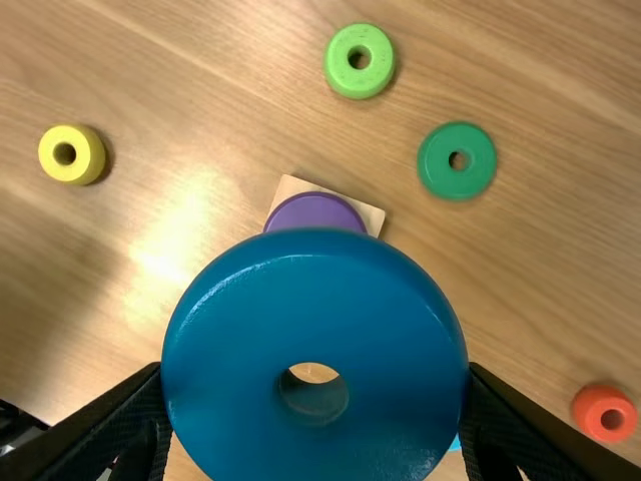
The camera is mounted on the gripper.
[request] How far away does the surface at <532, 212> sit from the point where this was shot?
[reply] 11.9 inches or so.
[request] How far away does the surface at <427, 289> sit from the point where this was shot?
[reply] 3.0 inches or so.
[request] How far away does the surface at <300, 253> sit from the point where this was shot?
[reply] 2.8 inches or so.
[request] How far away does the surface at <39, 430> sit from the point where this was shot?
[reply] 14.3 inches or so.
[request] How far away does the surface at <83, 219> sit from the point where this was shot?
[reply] 12.8 inches or so.
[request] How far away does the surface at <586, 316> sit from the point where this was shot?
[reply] 12.2 inches or so.
